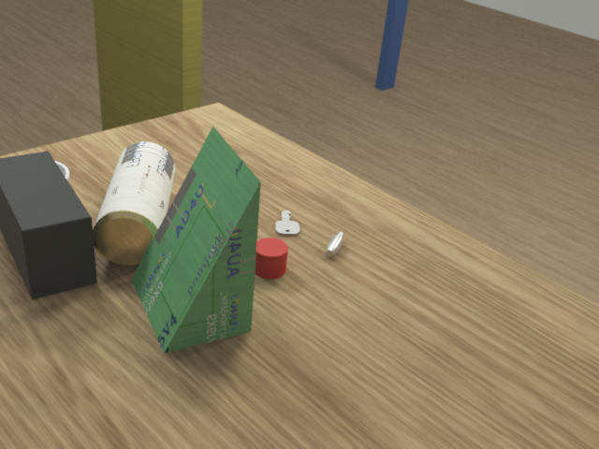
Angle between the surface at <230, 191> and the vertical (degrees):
28 deg
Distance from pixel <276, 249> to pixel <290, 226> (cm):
7.1 centimetres
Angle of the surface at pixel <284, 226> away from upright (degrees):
89 deg
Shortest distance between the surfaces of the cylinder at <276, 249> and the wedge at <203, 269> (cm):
3.0 centimetres
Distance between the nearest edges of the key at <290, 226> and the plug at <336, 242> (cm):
3.1 centimetres
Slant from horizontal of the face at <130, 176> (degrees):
9 deg
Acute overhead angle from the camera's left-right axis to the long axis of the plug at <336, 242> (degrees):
70 deg
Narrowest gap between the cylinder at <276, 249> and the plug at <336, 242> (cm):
3.9 centimetres
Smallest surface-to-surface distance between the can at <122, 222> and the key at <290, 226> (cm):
9.8 centimetres
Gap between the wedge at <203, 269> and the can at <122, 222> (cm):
0.6 centimetres
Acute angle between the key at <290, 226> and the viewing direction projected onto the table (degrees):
6 deg
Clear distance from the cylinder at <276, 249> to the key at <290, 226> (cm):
3.9 centimetres
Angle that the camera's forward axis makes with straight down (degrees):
58 deg
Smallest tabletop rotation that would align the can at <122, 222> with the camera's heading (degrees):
7 deg
